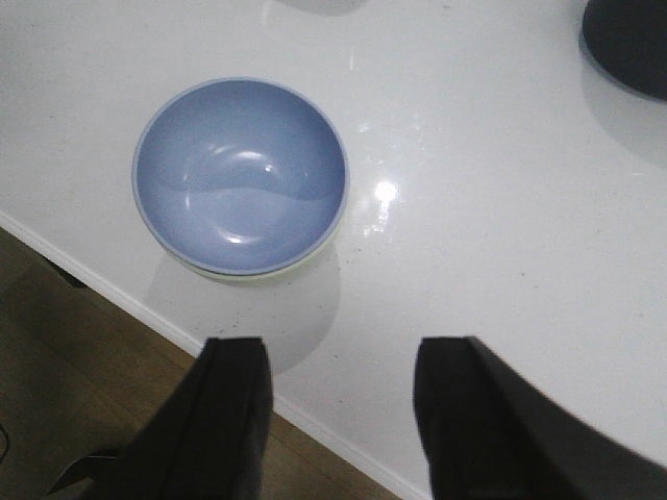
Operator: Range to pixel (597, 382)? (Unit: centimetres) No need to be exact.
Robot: 34
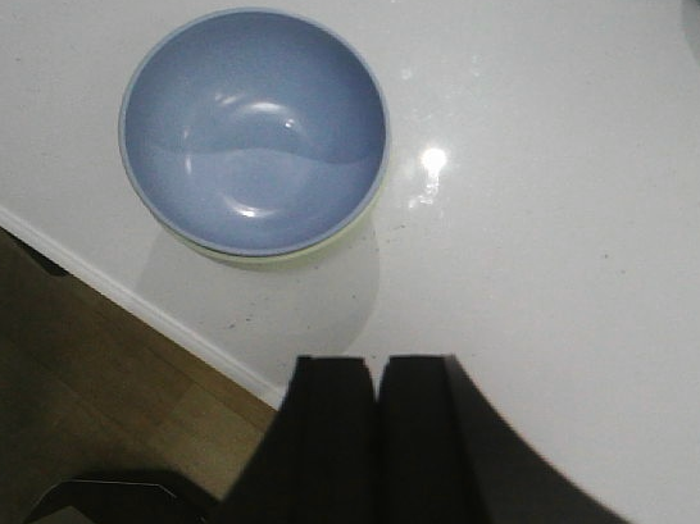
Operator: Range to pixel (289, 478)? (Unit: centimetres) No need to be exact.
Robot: 8
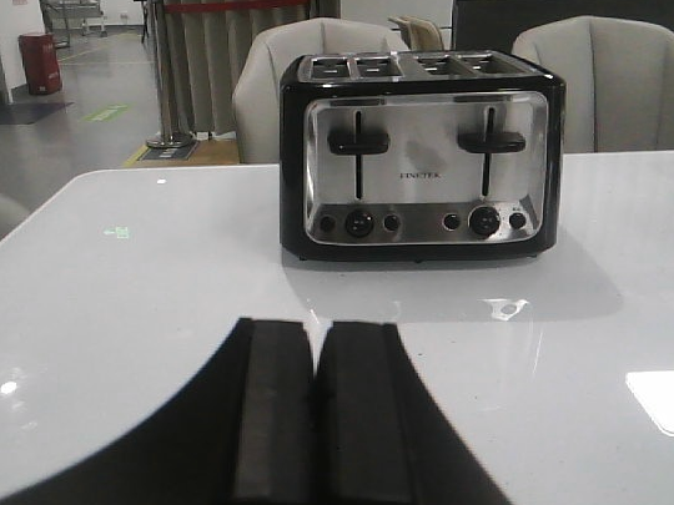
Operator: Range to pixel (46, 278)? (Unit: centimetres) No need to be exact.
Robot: 59
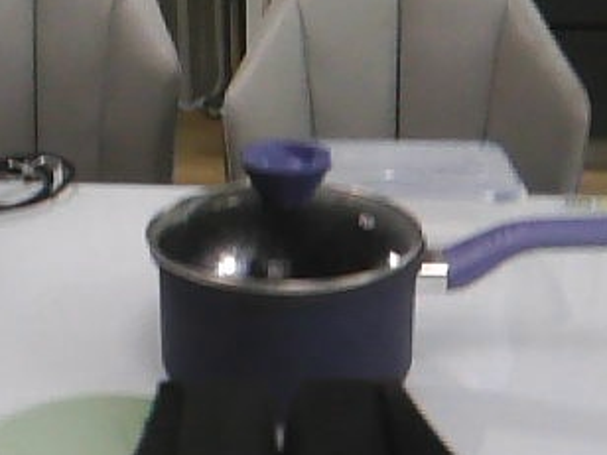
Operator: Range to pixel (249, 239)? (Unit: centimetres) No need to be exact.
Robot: 58
